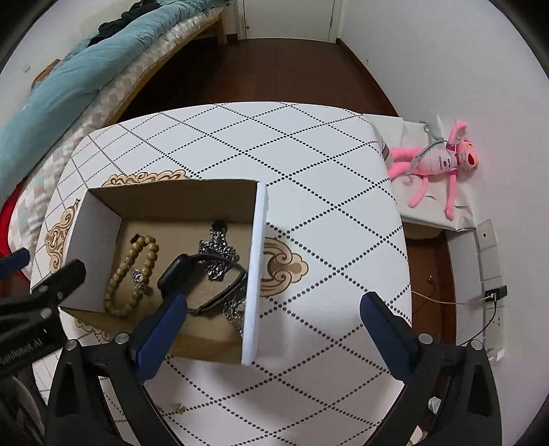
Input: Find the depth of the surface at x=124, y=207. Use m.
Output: 0.177 metres
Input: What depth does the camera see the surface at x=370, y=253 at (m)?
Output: 0.197 metres
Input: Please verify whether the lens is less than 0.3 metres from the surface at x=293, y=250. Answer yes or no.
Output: yes
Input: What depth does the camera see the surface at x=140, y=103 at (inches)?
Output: 38.0 inches
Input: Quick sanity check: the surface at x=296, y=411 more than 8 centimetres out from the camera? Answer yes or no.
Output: yes
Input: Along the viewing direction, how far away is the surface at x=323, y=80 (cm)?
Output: 103.8 centimetres
